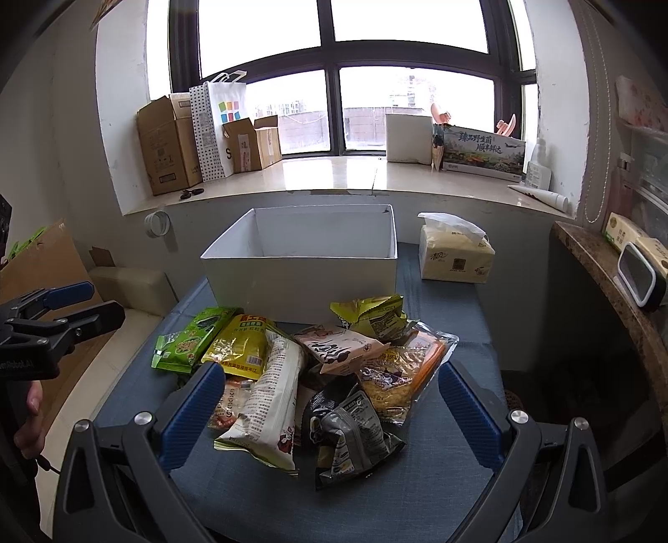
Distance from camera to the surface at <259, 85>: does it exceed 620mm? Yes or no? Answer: yes
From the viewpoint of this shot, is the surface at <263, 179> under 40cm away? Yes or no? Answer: no
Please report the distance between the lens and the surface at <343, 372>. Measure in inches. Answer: ~9in
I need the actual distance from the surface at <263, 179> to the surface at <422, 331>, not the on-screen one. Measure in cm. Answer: ~63cm
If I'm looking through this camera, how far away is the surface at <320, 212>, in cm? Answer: ~50cm
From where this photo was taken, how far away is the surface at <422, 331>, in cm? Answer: ~35cm
